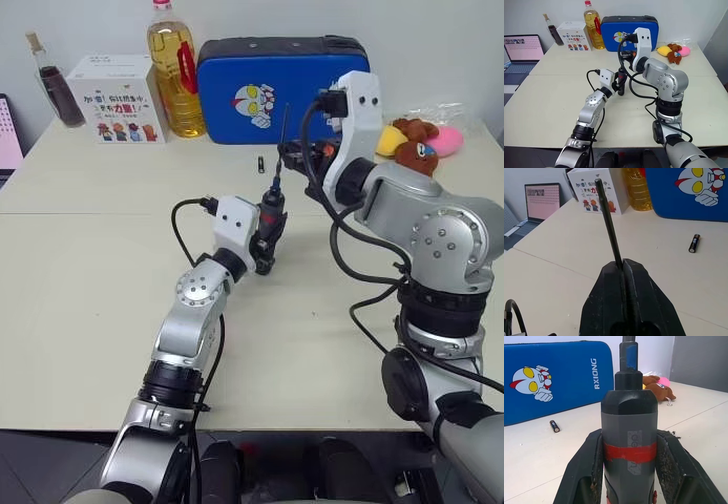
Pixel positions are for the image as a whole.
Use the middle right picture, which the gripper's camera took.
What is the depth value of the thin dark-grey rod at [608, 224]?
The thin dark-grey rod at [608, 224] sits about 8.9cm away.

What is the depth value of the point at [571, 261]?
The point at [571, 261] sits about 47.1cm away.

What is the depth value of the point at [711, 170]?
The point at [711, 170] sits about 35.7cm away.

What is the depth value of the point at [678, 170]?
The point at [678, 170] sits about 38.5cm away.

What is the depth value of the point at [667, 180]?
The point at [667, 180] sits about 41.2cm away.

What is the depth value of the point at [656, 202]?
The point at [656, 202] sits about 46.6cm away.

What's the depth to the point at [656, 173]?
Close to 41.4cm.

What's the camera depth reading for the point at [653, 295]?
About 6.9cm from the camera.

